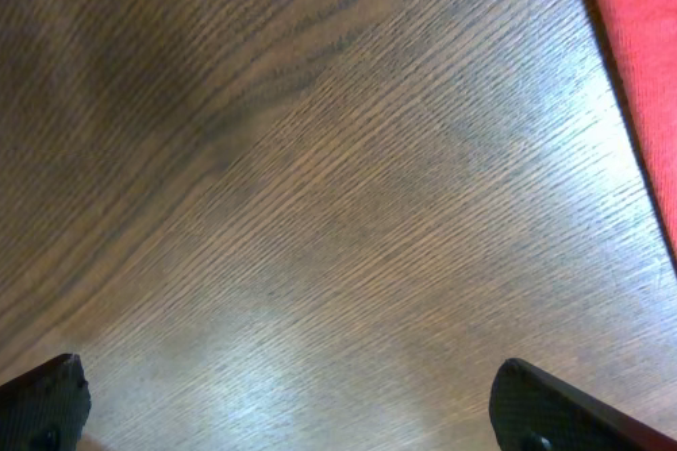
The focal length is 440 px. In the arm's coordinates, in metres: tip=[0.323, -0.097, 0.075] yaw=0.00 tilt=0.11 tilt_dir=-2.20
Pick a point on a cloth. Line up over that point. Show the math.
Cloth: pixel (664, 11)
Going straight down, the gripper lands at: (305, 199)
Offset right in the picture ≈ 0.101 m
Offset up in the picture ≈ 0.068 m
Picture right, in the arm's axes = (cos(yaw), sin(yaw)) = (cos(0.00), sin(0.00)) = (1.000, 0.000)
Picture up, in the arm's axes = (-sin(yaw), cos(yaw)) = (0.000, 1.000)
Move = offset right * picture right + offset up * picture up = 0.101 * (1.000, 0.000) + 0.068 * (0.000, 1.000) = (0.101, 0.068) m
Goal = tip + move = (0.323, -0.097) + (0.101, 0.068) = (0.424, -0.029) m
Distance to move = sqrt(0.101^2 + 0.068^2) = 0.122 m
Lined up before moving (within 0.02 m)? 0.122 >= 0.02, so no
